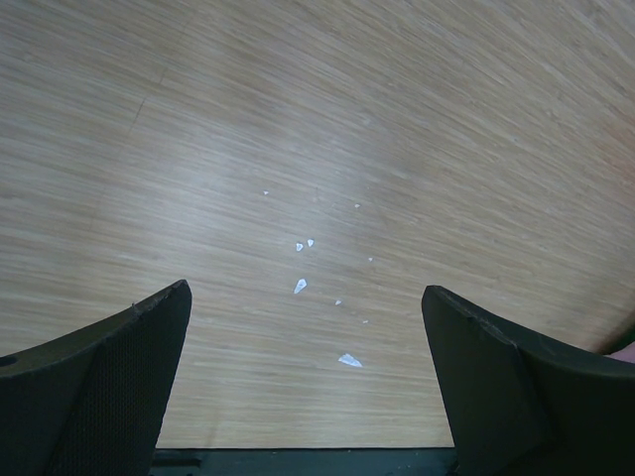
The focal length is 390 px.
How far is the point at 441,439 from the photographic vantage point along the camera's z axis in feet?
1.878

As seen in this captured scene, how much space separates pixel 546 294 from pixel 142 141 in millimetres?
483

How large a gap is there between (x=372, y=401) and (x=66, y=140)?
1.363 ft

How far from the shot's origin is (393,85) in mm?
299

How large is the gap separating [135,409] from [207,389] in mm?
307

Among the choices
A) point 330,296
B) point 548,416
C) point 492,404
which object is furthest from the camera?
point 330,296

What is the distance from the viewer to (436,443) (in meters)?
0.573

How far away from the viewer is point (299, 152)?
11.83 inches

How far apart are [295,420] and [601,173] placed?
0.437 meters

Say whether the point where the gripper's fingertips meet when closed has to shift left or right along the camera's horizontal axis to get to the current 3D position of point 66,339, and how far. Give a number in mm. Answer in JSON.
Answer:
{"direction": "left", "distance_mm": 53}

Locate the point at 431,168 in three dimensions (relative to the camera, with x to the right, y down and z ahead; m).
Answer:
(0.100, -0.064, 0.345)

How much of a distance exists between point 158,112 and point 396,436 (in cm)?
49.6

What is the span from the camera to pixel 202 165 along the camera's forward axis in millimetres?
282

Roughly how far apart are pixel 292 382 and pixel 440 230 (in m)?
0.221

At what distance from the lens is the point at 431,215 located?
0.370 metres

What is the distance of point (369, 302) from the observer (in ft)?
1.303

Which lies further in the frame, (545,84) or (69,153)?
(545,84)

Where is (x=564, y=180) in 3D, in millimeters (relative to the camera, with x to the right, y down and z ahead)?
(257, -62, 404)

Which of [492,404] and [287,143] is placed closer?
[492,404]

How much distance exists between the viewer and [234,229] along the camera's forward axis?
1.028 ft

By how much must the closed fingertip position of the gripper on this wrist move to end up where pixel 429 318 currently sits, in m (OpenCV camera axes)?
(0.044, 0.010, -0.008)

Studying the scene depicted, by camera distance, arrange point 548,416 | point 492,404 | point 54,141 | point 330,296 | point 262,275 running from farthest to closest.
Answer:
1. point 330,296
2. point 262,275
3. point 54,141
4. point 492,404
5. point 548,416

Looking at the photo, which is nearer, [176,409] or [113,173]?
[113,173]

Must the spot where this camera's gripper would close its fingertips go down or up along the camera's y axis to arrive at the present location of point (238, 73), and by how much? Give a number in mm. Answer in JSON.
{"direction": "up", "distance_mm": 131}

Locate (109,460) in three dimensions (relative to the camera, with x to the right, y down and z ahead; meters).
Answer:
(-0.048, 0.051, 0.088)

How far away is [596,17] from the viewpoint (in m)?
0.327

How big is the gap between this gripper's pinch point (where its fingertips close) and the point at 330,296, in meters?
0.231
